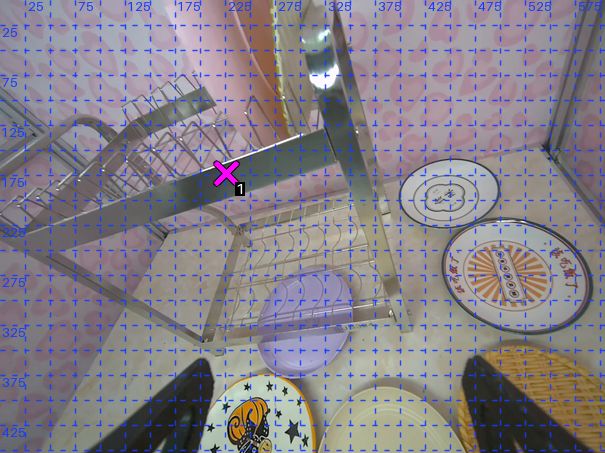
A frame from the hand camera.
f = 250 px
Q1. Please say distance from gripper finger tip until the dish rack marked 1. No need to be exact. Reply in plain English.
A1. The dish rack marked 1 sits 0.17 metres from the gripper's fingertips.

